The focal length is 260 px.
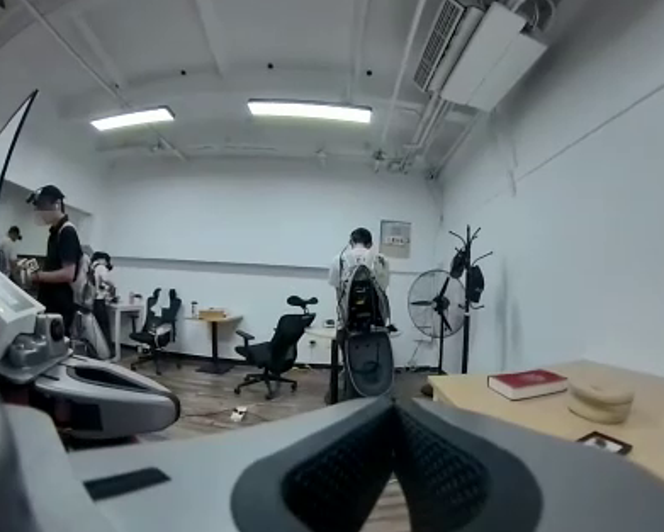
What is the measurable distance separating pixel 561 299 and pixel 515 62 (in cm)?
175.4

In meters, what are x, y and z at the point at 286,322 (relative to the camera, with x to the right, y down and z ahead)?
(-0.436, 0.519, 2.405)

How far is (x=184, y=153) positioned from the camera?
3.741 m

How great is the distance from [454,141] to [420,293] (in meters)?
2.023

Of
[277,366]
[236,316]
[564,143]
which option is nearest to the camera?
[564,143]

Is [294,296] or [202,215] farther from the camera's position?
[202,215]

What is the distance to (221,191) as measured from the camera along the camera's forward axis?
3766mm

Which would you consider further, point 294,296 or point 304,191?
point 304,191

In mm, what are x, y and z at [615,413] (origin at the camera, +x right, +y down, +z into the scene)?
(730, 408, 355)

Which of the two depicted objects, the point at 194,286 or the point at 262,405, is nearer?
the point at 262,405

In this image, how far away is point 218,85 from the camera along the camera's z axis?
8.634 feet

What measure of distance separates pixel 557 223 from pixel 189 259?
4.337 meters

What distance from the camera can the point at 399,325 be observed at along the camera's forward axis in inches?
136.34

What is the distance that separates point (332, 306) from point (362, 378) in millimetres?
1775

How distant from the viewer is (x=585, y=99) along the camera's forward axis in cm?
93.5

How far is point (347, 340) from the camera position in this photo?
191.0 cm

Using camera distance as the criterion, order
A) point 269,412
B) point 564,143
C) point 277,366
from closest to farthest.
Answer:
point 564,143 → point 269,412 → point 277,366

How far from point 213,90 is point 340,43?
160.5 centimetres

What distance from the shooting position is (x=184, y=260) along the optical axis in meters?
3.727

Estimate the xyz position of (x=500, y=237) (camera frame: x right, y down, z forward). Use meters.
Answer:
(1.499, -0.276, 1.975)

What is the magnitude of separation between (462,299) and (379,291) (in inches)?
44.14

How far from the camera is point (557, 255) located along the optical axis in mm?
1260

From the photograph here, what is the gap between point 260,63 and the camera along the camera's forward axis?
2.361 m
